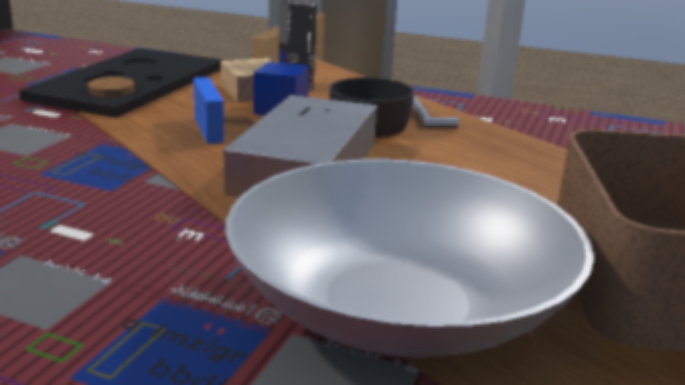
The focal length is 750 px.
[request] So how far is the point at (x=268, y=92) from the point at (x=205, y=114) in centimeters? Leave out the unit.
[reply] 8.7
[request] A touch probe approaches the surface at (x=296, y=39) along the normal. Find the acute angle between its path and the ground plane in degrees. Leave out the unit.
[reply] 0
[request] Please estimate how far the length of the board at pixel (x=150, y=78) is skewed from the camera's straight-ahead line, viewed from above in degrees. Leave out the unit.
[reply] 20
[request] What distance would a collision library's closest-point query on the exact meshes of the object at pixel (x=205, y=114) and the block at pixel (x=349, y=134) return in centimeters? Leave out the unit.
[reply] 4.1
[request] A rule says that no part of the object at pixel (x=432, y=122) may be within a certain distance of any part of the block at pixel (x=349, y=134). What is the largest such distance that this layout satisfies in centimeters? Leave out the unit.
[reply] 6.4
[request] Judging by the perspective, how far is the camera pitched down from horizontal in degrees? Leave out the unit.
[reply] 24
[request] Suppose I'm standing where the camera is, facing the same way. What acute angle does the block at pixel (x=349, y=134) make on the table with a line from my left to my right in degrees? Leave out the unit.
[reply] 74
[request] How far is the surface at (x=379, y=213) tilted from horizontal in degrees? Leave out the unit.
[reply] 43
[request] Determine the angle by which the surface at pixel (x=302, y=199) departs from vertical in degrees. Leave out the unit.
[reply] 34
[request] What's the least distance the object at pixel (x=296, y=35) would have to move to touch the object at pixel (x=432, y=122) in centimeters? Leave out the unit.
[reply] 9.4
